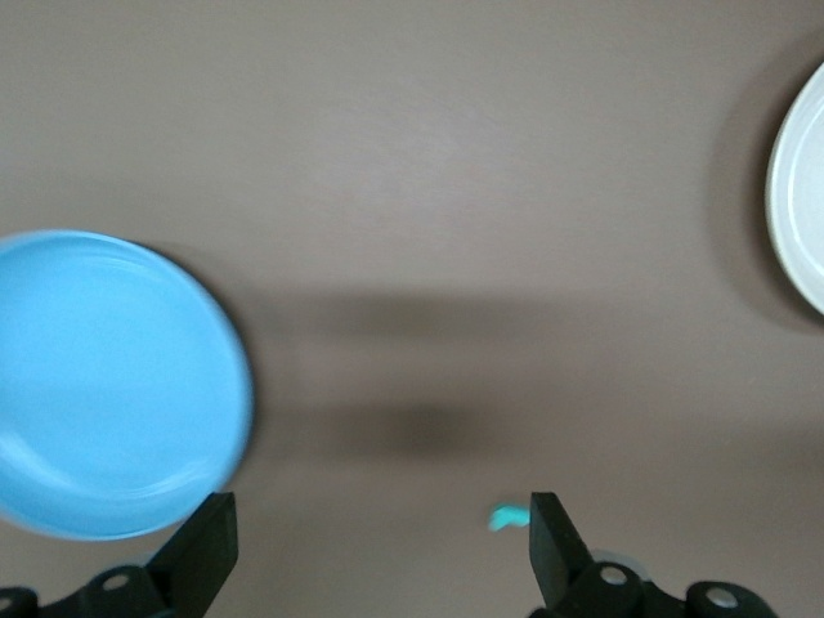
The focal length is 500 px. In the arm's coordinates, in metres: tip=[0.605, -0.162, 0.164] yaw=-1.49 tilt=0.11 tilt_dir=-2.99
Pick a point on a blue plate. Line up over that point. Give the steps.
Blue plate: pixel (126, 380)
Where the gripper would land: (398, 357)
Offset right in the image: about -0.179 m
Offset up in the image: about -0.011 m
Image right, in the arm's axes = (cos(yaw), sin(yaw)) = (cos(-1.49), sin(-1.49)) = (0.081, -0.997)
Image up, in the arm's axes = (-sin(yaw), cos(yaw)) = (0.997, 0.081)
Move = offset right * image right + offset up * image up = -0.179 * (0.081, -0.997) + (-0.011) * (0.997, 0.081) = (-0.025, 0.178) m
Target = tip + move = (0.605, -0.162) + (-0.025, 0.178) = (0.580, 0.016) m
Length of the move = sqrt((-0.025)^2 + 0.178^2) = 0.180 m
Already lined up (within 0.02 m)? 0.180 >= 0.02, so no
